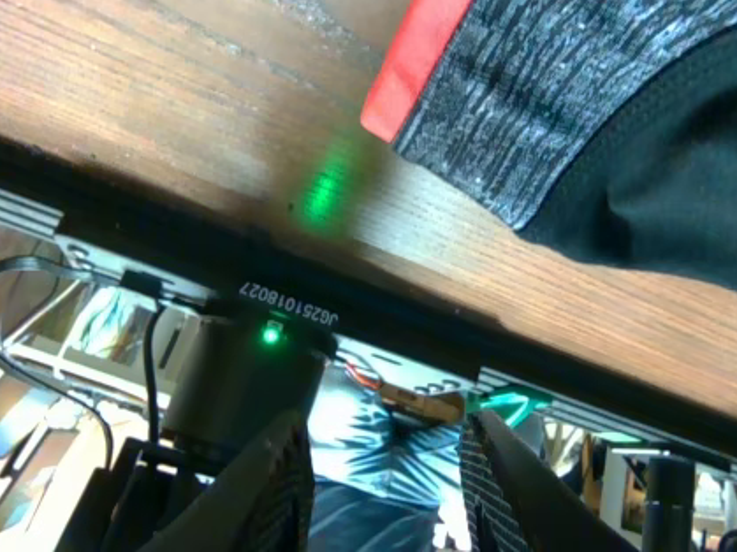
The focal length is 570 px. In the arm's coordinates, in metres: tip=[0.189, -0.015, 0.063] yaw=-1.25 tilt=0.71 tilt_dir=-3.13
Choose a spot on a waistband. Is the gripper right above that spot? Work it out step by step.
Waistband: pixel (558, 79)
Where the gripper would land: (463, 120)
Gap right in the picture ≈ 0.016 m
Gap up in the picture ≈ 0.014 m
Picture right, in the arm's axes = (cos(yaw), sin(yaw)) = (cos(-1.25), sin(-1.25)) = (0.315, -0.949)
Picture up, in the arm's axes = (-sin(yaw), cos(yaw)) = (0.949, 0.315)
Move = gap right × picture right + gap up × picture up = 0.016 × (0.315, -0.949) + 0.014 × (0.949, 0.315) = (0.018, -0.011) m
Target = tip + move = (0.189, -0.015) + (0.018, -0.011) = (0.207, -0.026) m
Length of the move = √(0.018² + (-0.011)²) = 0.021 m
Lined up (within 0.02 m)? 0.021 ≥ 0.02, so no
